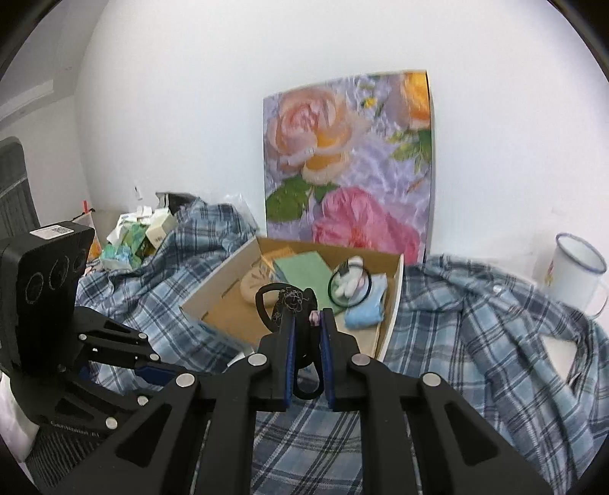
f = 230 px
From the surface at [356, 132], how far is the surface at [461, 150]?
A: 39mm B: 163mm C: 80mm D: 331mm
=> B: 163mm
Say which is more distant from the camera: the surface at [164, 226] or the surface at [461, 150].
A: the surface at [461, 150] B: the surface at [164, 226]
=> B: the surface at [164, 226]
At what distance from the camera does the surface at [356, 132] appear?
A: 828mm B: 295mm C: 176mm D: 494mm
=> B: 295mm
